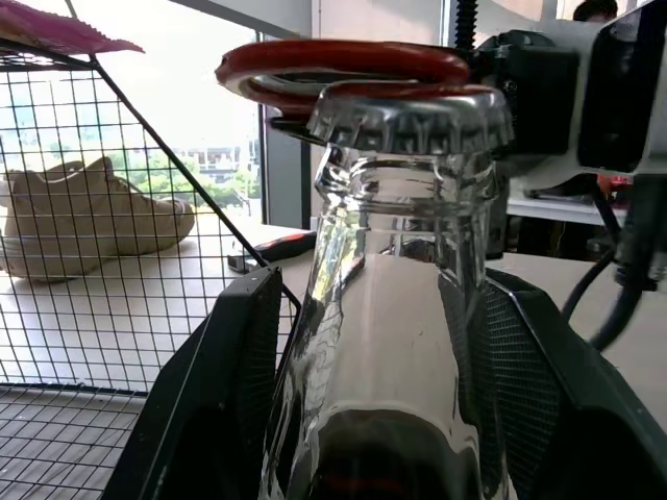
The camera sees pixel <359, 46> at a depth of seventy-one millimetres.
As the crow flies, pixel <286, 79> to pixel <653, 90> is one hundred twenty-three millimetres.
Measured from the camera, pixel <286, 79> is seventy-nine millimetres away.
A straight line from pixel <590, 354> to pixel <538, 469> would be twenty millimetres long.
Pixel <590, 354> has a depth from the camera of sixty-five millimetres.
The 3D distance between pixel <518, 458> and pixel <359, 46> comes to seventy-five millimetres.
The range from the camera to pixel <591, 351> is sixty-six millimetres.
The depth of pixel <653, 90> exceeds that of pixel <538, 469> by sixty-six millimetres.
